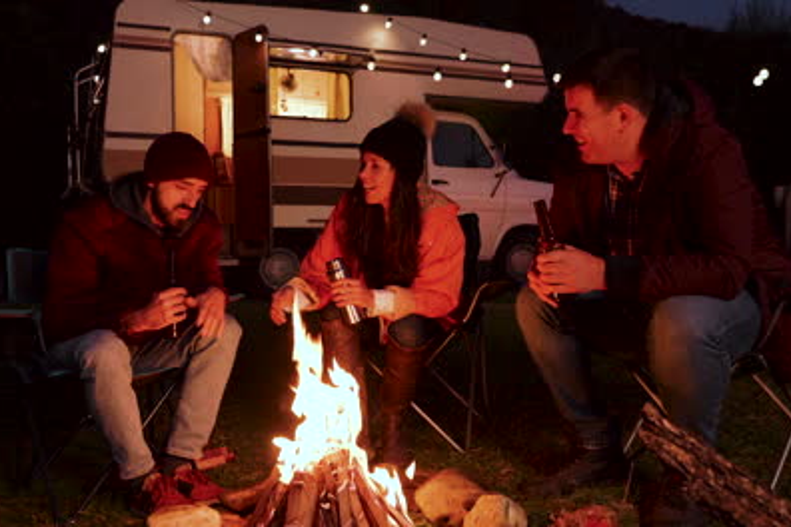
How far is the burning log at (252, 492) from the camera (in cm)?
272.5
